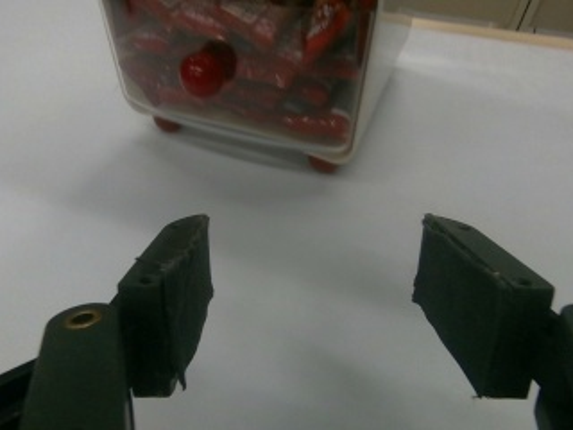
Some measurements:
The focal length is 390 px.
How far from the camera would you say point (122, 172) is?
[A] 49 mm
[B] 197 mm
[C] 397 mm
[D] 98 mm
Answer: B
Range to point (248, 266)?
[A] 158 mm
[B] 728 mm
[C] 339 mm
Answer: A
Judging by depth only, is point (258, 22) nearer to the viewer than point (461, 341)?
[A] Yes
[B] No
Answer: B
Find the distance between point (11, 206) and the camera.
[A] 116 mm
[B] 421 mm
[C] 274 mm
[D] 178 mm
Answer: D
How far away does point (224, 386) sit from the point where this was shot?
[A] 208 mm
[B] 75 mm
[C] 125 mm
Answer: C
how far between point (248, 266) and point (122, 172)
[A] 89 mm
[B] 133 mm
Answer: A
